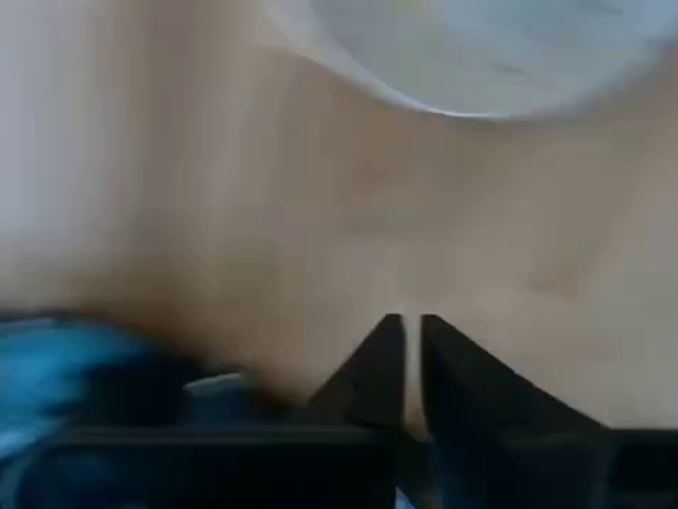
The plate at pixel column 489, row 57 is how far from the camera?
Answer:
Looks like 199 millimeters.
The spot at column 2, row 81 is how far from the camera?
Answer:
Looks like 229 millimeters.
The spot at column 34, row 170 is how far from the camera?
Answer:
Looks like 242 millimeters.
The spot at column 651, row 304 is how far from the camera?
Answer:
Looks like 228 millimeters.
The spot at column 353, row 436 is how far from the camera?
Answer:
Looks like 35 millimeters.
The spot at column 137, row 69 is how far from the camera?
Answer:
Looks like 220 millimeters.
